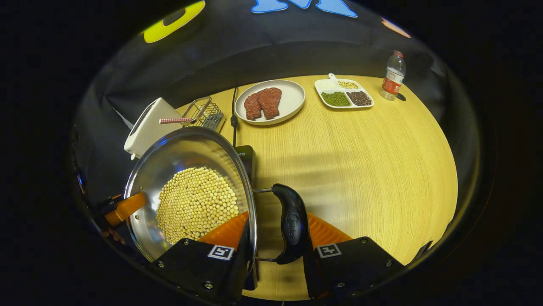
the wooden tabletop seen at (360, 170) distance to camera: 23.7 centimeters
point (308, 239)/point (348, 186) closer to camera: Point (308, 239)
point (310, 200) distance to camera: 24.0 centimeters
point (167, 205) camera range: 17.8 centimeters
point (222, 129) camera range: 38.4 centimeters
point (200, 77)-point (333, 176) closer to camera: Point (333, 176)
